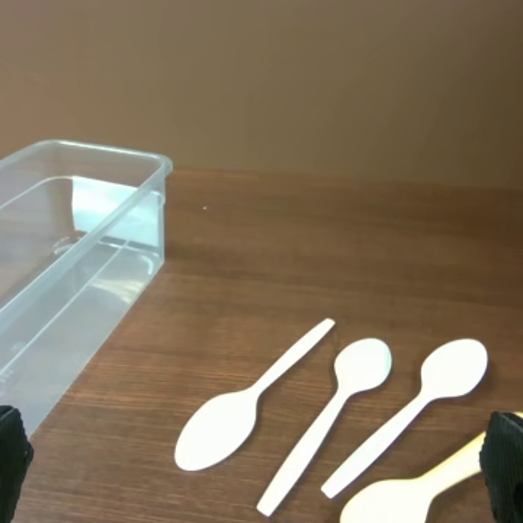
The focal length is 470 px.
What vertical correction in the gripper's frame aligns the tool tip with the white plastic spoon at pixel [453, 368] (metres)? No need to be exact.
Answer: 0.14 down
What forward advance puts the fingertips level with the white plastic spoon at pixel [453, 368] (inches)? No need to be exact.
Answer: 8
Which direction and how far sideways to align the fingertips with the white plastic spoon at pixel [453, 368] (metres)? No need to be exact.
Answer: 0.14 to the right
